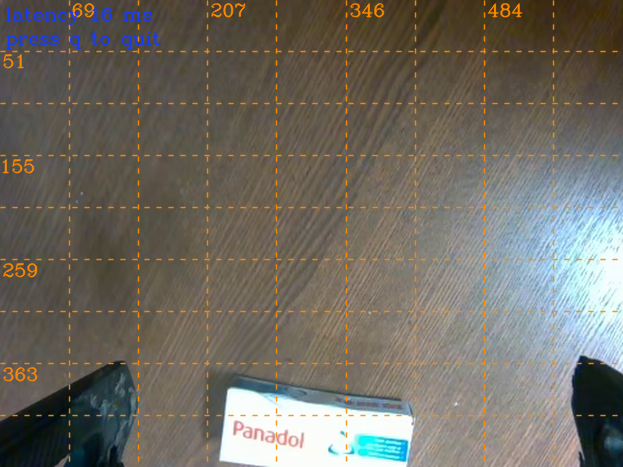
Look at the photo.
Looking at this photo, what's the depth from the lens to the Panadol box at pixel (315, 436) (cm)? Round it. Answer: About 27 centimetres from the camera.
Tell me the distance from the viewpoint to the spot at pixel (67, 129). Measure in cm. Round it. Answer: Roughly 30 centimetres.
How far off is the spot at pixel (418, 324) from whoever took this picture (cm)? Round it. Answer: About 29 centimetres from the camera.
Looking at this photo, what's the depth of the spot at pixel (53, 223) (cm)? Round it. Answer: Somewhere near 31 centimetres.
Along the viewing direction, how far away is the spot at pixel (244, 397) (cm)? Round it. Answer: Around 27 centimetres.
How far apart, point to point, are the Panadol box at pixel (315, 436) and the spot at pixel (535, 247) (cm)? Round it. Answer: My estimate is 19 centimetres.
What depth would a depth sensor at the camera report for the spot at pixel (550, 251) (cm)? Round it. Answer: It's roughly 27 centimetres from the lens.
